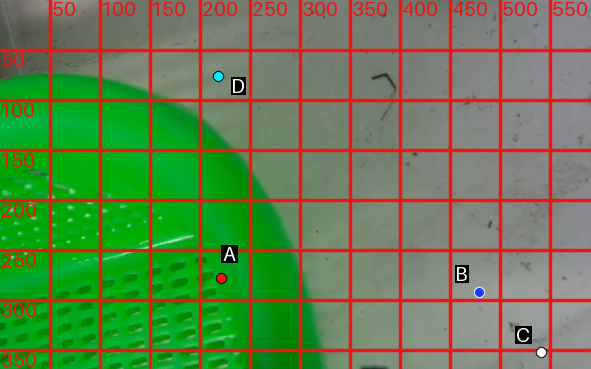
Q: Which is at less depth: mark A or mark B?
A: mark A
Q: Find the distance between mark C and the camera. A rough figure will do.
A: around 16 centimetres
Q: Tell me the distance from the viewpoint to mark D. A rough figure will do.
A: around 19 centimetres
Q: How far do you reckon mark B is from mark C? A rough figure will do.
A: around 3 centimetres
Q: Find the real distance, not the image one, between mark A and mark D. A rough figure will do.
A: around 12 centimetres
